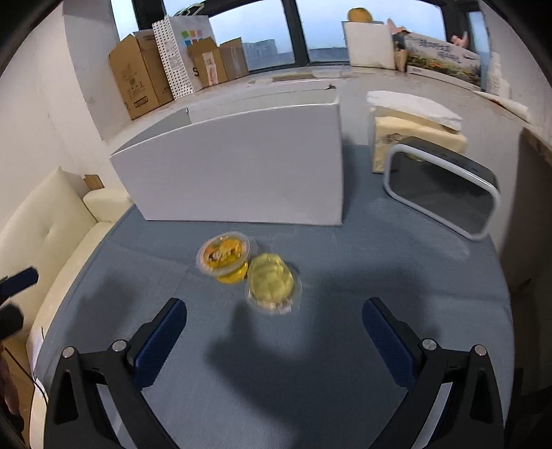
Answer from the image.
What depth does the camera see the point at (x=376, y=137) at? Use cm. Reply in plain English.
Its depth is about 21.6 cm.
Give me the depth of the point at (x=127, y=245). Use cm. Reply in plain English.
25.4 cm.
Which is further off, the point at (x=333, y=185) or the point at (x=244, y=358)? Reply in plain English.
The point at (x=333, y=185) is more distant.
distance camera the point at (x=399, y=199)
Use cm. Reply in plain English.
The point at (x=399, y=199) sits about 20.6 cm away.
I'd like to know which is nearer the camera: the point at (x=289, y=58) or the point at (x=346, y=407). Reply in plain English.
The point at (x=346, y=407) is nearer the lens.
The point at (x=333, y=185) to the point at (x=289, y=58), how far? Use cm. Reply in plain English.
Roughly 91.1 cm.
